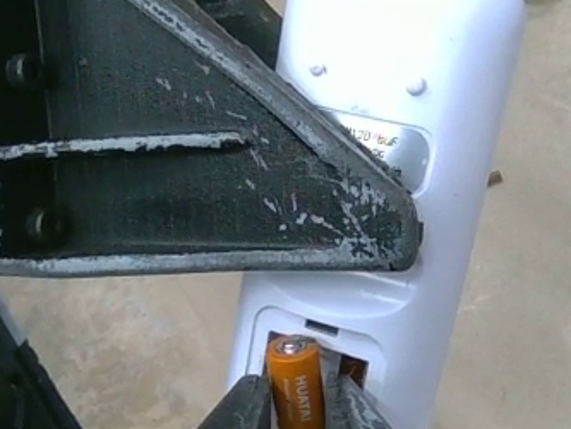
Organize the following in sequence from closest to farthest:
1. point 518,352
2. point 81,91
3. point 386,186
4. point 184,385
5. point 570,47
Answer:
1. point 386,186
2. point 81,91
3. point 518,352
4. point 570,47
5. point 184,385

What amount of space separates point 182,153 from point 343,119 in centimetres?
3.1

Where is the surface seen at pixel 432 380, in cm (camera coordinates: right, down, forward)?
(3.0, 3.3, 14.7)

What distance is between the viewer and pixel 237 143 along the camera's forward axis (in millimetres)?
134

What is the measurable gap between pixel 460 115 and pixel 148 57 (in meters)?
0.06

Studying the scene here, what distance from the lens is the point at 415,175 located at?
0.432 ft

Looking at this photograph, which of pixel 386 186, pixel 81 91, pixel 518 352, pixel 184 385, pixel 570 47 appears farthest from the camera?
pixel 184 385

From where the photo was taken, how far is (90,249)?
0.14 meters

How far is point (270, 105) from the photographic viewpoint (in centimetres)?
13.0

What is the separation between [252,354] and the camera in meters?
0.15

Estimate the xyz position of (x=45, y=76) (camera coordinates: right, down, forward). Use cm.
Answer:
(-4.7, -2.7, 14.9)

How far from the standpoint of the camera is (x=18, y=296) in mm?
483

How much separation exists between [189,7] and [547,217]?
239 mm

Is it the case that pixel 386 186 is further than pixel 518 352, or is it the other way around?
pixel 518 352

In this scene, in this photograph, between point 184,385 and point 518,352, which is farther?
point 184,385

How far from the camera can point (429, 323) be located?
14.0cm

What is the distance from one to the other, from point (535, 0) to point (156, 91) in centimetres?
28.8

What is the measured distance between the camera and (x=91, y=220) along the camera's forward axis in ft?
0.49

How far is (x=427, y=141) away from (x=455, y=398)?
218 mm

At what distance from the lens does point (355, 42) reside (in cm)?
13.3

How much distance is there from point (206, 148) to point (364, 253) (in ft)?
0.11

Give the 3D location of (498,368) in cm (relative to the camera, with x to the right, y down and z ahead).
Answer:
(9.2, 6.7, 31.7)

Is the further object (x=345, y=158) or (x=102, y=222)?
(x=102, y=222)
